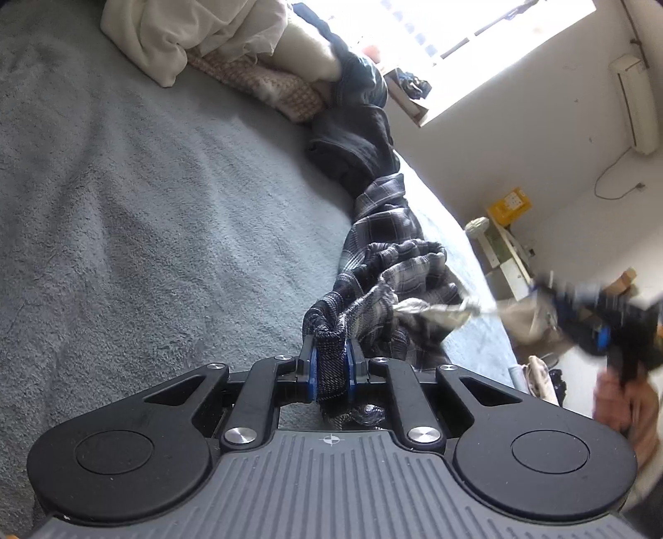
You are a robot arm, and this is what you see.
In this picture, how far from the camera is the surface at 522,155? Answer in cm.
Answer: 165.9 centimeters
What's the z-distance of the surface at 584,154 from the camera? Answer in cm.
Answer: 157.8 centimeters
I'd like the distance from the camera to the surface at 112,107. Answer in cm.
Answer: 18.0 centimeters
